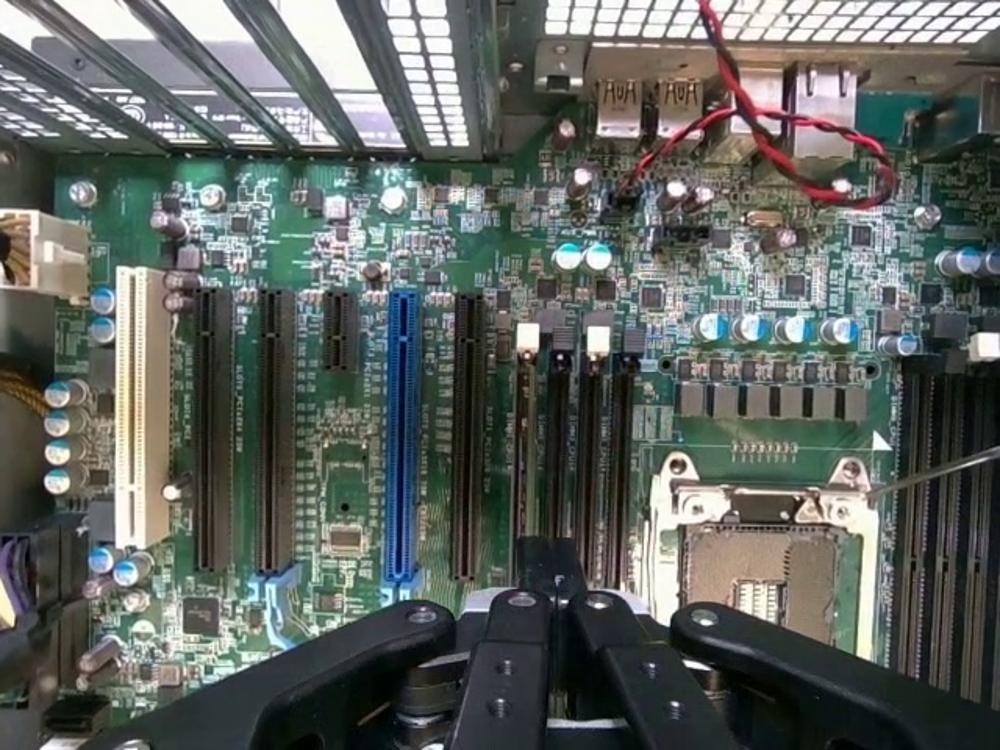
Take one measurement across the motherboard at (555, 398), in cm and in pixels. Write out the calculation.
Actual size ≈ 27.0 cm
Endpoints: (62, 435), (901, 373)
Size in the image = sqrt((901 - 62)^2 + (435 - 373)^2) = 841 px
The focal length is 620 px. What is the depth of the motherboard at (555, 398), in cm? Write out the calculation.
Distance = focal length * actual size / size in the image = 620 * 27.0 / 841 = 19.9 cm
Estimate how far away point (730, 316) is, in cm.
19.7
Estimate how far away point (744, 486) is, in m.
0.195
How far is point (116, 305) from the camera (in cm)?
19.1
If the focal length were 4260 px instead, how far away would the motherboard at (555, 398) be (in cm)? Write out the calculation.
Distance = focal length * actual size / size in the image = 4260 * 27.0 / 841 = 136.8 cm
